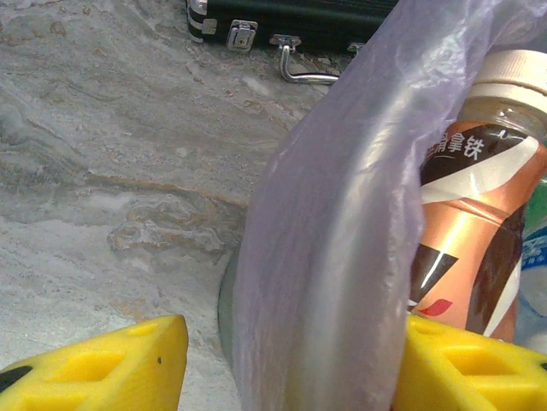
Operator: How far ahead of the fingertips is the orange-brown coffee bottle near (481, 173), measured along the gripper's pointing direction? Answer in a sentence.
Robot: Counting only the direction the gripper points, the orange-brown coffee bottle near (481, 173) is ahead of the jaw tips by 2.9 cm.
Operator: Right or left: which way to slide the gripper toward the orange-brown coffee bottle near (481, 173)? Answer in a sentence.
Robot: With the gripper as reference, the orange-brown coffee bottle near (481, 173) sits to the right.
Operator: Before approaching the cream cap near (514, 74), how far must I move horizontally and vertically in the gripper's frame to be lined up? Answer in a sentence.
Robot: In the tool frame, pointing the fingers straight at the cream cap near (514, 74) calls for a shift of 7.1 cm right and 6.4 cm up.
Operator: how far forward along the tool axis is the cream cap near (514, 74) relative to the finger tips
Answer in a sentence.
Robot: Along the tool axis, the cream cap near (514, 74) sits beyond the tool tip by 4.1 cm.
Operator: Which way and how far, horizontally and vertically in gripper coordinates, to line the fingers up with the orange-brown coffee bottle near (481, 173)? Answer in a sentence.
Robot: To center the orange-brown coffee bottle near (481, 173) on the tool axis, the gripper moves 6.1 cm right and 3.7 cm up.
